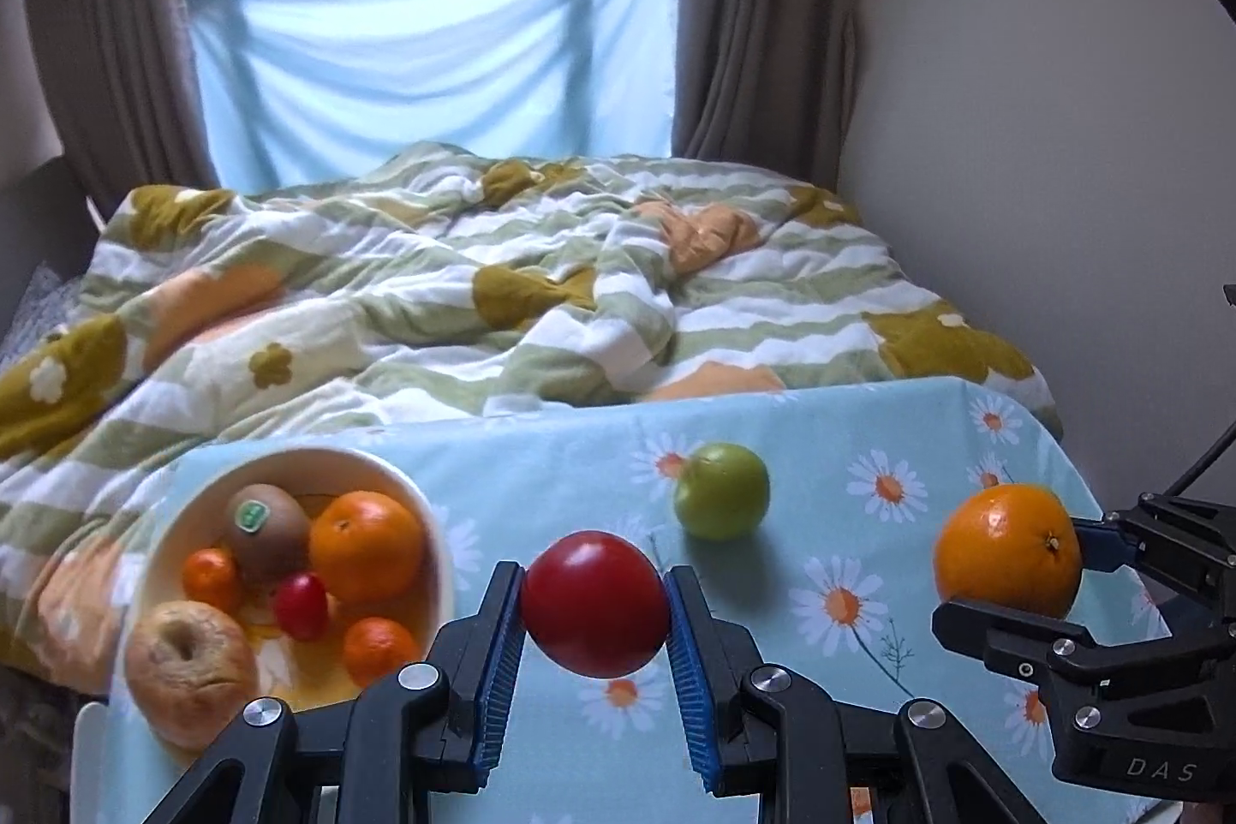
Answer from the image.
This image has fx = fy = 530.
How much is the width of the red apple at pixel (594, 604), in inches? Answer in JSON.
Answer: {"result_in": 1.2}
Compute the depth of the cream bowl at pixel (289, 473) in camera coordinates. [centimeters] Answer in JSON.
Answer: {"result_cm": 27.6}
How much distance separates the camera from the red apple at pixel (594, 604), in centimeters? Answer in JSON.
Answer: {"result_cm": 10.3}
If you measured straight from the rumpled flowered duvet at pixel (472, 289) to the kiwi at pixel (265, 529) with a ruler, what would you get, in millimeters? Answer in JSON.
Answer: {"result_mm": 511}
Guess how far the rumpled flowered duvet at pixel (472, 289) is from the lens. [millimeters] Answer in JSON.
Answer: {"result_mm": 678}
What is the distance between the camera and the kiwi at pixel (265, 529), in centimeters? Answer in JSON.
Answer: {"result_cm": 23.4}
